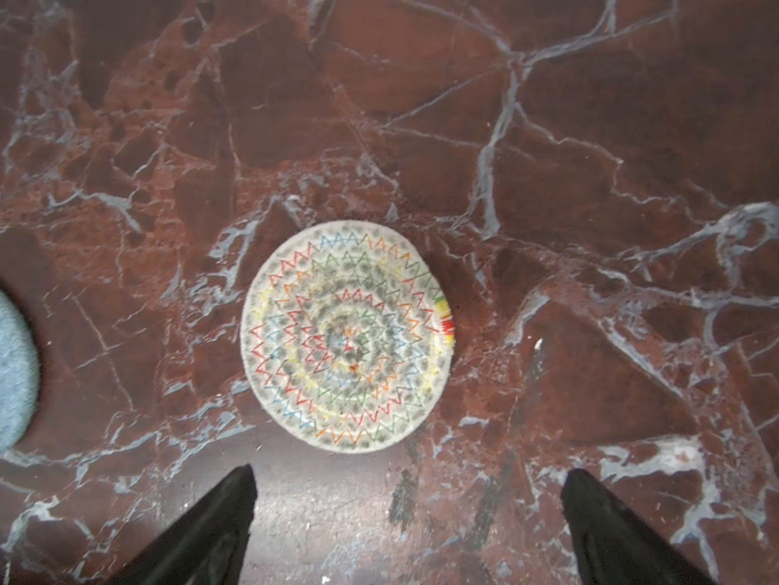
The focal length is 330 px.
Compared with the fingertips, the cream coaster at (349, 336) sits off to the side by 25 millimeters to the left.
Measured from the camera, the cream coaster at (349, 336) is 162 millimeters away.
